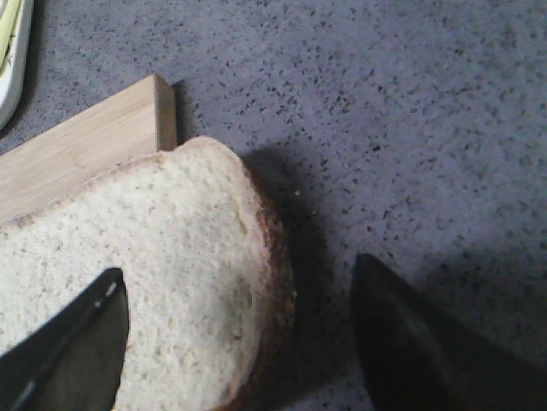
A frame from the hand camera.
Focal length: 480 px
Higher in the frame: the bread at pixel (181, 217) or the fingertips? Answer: the bread at pixel (181, 217)
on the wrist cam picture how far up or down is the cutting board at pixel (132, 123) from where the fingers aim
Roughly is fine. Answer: 8 mm up
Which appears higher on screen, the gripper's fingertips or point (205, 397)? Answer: the gripper's fingertips
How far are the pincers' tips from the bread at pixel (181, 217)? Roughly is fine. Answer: 58 mm
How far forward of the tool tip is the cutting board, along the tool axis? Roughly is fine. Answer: 128 mm
